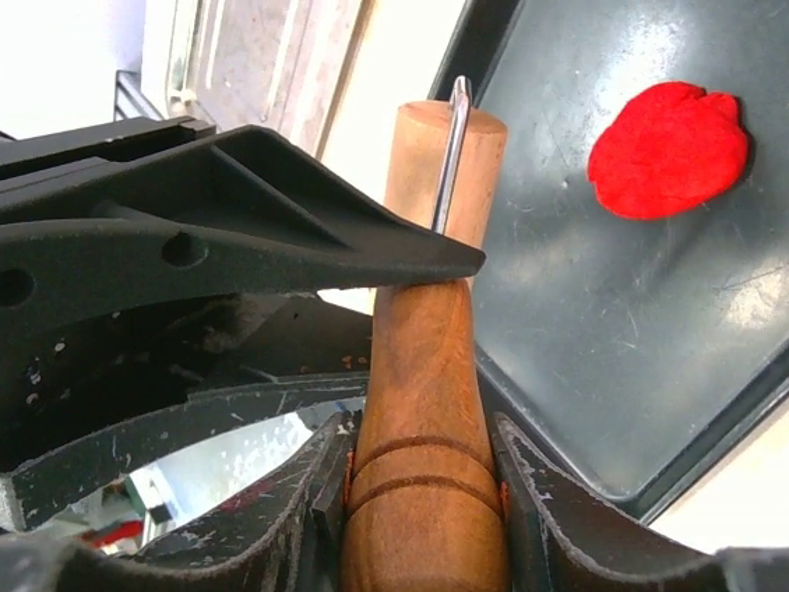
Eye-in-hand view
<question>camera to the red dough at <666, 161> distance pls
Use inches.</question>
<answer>Around 10.6 inches.</answer>
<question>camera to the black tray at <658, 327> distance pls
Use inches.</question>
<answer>Around 11.7 inches.</answer>
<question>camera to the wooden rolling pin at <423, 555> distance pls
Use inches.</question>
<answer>Around 3.8 inches.</answer>
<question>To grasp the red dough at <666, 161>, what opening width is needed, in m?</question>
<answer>Just about 0.071 meters.</answer>
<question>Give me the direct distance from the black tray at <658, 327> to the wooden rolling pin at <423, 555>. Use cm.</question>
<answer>Best guess: 23.3 centimeters.</answer>
